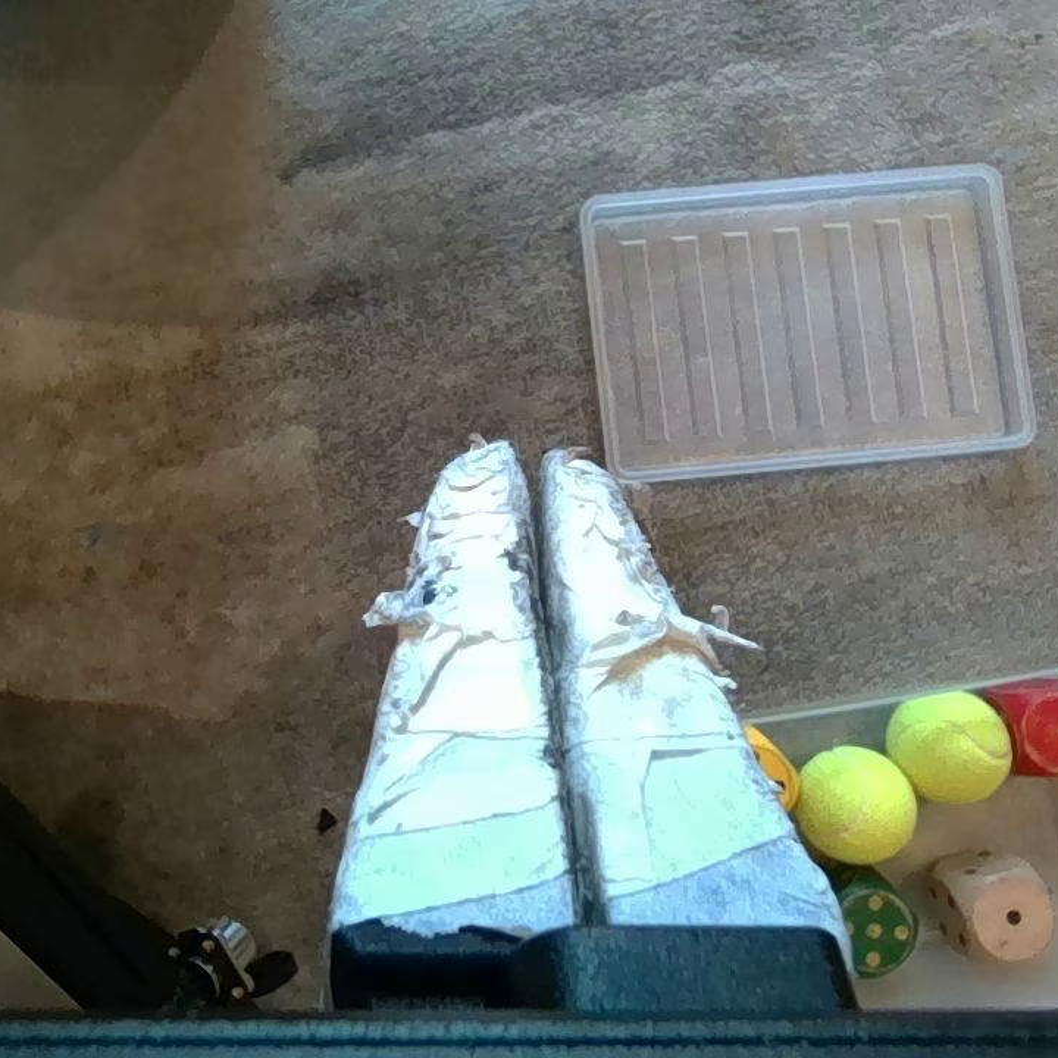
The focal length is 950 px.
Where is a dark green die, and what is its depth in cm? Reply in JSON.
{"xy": [876, 927], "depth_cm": 52.4}
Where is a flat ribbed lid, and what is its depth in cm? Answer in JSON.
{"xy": [810, 324], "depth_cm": 60.6}
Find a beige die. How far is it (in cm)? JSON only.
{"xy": [989, 904], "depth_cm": 52.9}
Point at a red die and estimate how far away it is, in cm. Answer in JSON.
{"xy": [1046, 729], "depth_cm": 53.8}
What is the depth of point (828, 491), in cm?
59.9
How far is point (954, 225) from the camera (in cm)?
61.1
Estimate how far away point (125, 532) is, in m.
0.597
